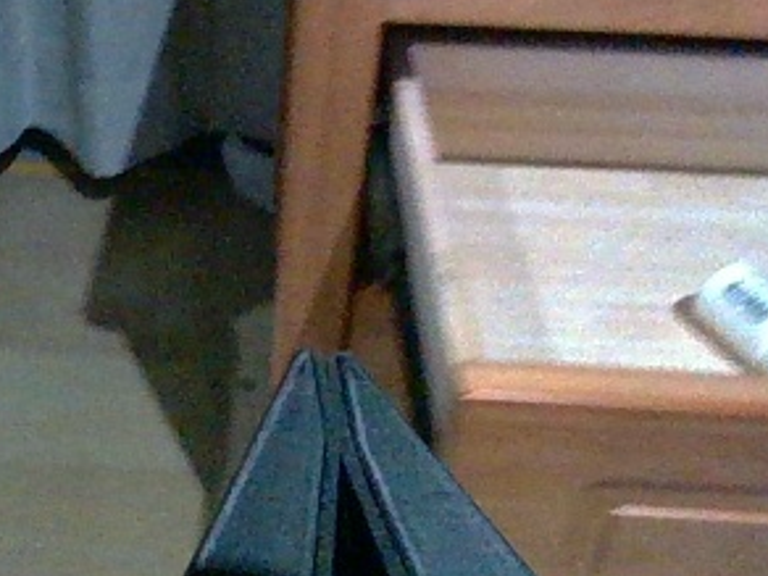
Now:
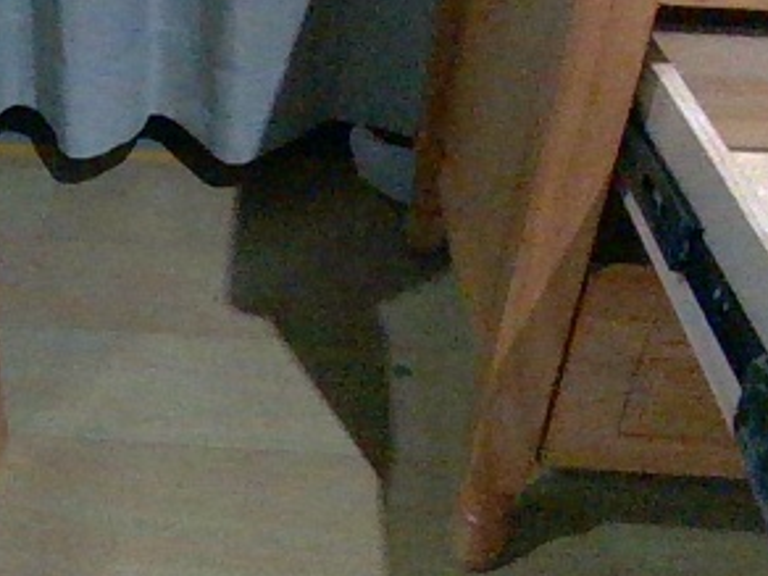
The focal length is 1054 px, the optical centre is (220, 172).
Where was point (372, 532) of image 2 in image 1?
hidden
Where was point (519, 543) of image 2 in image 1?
hidden
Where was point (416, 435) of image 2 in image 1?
hidden
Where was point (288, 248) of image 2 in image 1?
[159, 259]
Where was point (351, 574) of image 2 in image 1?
out of view
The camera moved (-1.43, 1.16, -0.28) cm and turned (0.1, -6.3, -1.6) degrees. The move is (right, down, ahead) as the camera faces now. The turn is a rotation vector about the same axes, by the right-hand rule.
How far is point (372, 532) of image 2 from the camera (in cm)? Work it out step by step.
Same point in image 1: hidden, so can't triangulate
Depth ≈ 69.8 cm
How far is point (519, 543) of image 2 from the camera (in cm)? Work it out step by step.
Same point in image 1: hidden, so can't triangulate
Depth ≈ 69.5 cm
